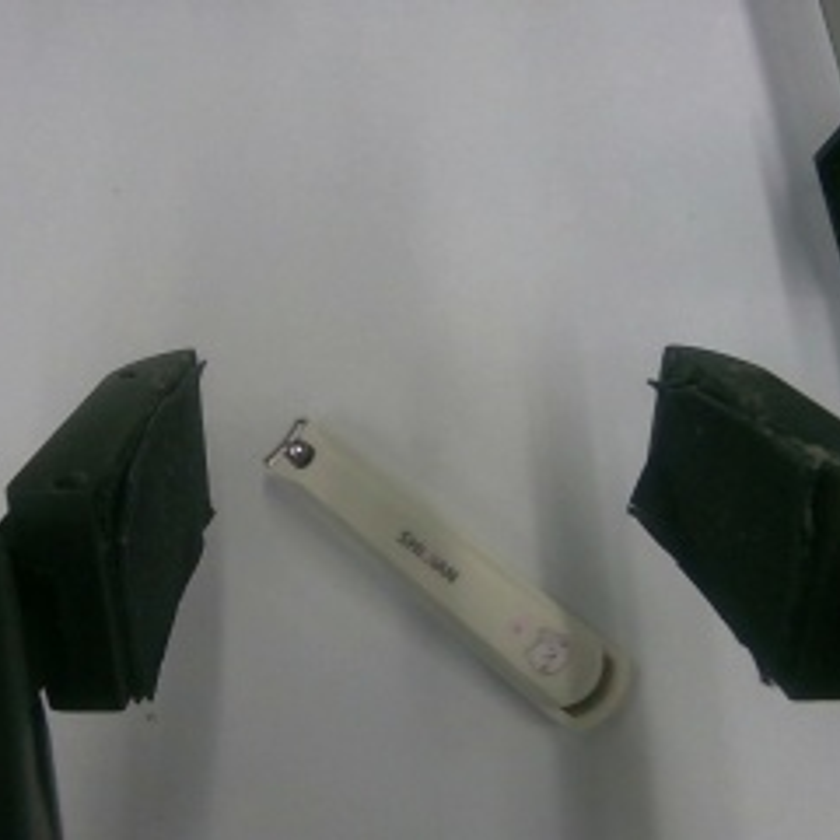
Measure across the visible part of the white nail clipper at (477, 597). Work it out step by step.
True size ≈ 7.1 cm
Edges: (281, 441), (615, 708)
Size in pixels = sqrt((615 - 281)^2 + (708 - 441)^2) = 428 px
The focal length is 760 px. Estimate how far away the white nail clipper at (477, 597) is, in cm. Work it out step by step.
Distance from the camera = focal length * true size / size in pixels = 760 * 7.1 / 428 = 12.6 cm
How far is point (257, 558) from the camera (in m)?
0.140
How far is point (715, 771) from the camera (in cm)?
12.1
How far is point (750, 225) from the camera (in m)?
0.143
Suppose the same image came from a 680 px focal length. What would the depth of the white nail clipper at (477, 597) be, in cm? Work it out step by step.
Distance from the camera = focal length * true size / size in pixels = 680 * 7.1 / 428 = 11.3 cm
